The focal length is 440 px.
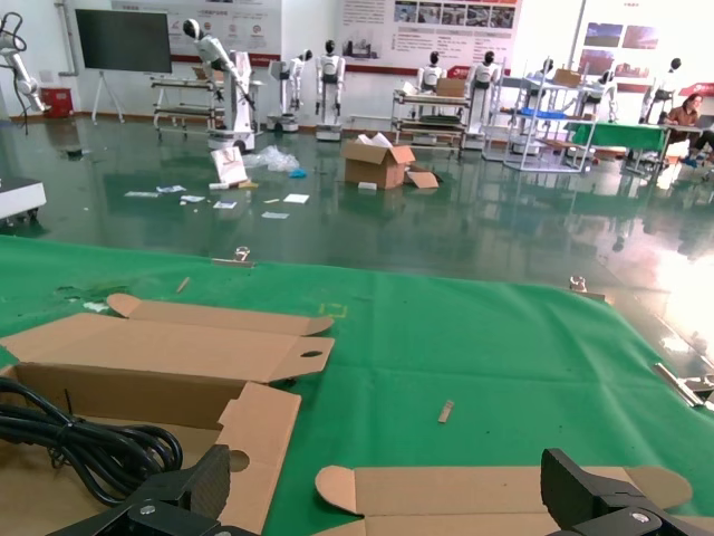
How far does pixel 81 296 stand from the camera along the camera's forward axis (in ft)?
2.02

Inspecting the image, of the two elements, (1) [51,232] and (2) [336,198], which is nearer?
(1) [51,232]

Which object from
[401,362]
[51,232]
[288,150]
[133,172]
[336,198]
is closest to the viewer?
[401,362]

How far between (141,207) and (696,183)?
5668 mm

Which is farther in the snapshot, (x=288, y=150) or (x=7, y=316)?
(x=288, y=150)

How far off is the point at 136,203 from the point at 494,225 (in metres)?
2.79

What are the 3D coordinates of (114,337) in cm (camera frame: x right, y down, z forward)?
(-27.3, 7.4, 48.3)

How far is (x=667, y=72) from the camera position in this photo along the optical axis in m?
4.77

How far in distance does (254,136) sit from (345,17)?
1935 millimetres

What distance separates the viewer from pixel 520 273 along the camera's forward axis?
269.6 cm

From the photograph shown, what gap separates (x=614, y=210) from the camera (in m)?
3.86

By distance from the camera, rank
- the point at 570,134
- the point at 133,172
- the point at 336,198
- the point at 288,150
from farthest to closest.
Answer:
1. the point at 288,150
2. the point at 570,134
3. the point at 133,172
4. the point at 336,198

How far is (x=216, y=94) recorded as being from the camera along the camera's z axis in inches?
197.08

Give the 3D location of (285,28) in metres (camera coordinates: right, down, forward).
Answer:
(-0.985, -3.213, 5.752)

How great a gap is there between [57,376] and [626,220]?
164.45 inches

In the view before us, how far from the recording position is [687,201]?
421.6 centimetres

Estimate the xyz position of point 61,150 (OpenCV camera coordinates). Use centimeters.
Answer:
(-315.3, -128.0, 458.3)

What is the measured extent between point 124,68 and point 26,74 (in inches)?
42.21

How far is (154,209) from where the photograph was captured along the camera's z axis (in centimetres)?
326.9

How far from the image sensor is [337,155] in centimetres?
526.5

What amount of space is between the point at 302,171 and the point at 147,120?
287.5 centimetres

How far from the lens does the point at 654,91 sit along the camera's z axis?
474.9cm
